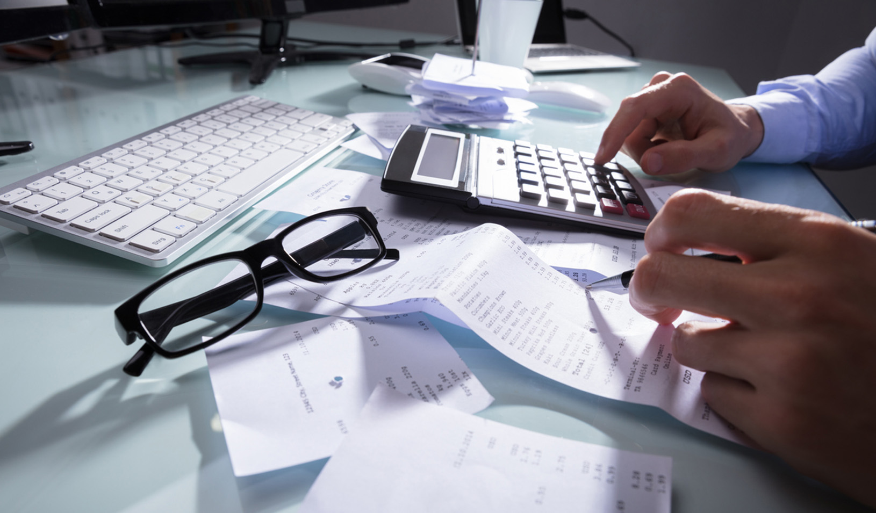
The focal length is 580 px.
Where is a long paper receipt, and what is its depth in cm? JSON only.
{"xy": [535, 319], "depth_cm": 25.2}
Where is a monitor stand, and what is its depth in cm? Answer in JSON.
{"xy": [272, 52], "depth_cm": 66.0}
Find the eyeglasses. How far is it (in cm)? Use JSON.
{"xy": [239, 277], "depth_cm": 26.3}
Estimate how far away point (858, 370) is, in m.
0.205
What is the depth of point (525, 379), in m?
0.232
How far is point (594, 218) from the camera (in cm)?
32.7
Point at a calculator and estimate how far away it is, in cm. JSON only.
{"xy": [517, 180], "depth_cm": 34.8}
